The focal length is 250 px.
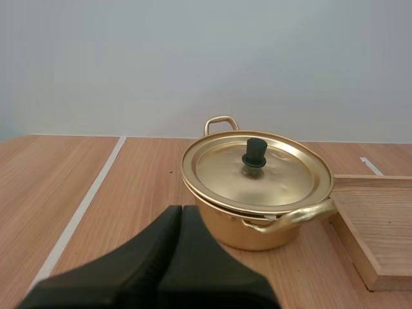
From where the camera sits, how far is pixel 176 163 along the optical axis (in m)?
0.41

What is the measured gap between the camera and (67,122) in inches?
18.52

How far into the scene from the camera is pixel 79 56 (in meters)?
0.41

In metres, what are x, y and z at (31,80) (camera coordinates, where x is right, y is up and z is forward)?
(-0.310, 0.127, 0.428)

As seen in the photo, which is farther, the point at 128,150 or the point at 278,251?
the point at 128,150

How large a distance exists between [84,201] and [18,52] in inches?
11.08

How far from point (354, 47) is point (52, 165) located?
53.0 centimetres

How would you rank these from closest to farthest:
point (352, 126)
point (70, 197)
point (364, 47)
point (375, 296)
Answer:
1. point (375, 296)
2. point (70, 197)
3. point (364, 47)
4. point (352, 126)

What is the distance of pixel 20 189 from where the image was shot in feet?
1.13

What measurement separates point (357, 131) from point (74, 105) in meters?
0.54

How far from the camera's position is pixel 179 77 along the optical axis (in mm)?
432

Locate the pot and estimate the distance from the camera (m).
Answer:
[258, 212], 0.215 m

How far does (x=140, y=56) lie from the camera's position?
0.41 meters

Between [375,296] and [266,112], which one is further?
[266,112]

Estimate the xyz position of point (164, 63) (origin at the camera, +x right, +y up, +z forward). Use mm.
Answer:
(-77, 151, 420)

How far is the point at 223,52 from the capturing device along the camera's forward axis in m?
0.41

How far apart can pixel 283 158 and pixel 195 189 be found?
0.12m

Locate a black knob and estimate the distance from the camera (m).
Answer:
(254, 152), 0.271 m

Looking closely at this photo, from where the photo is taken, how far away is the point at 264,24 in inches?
15.40
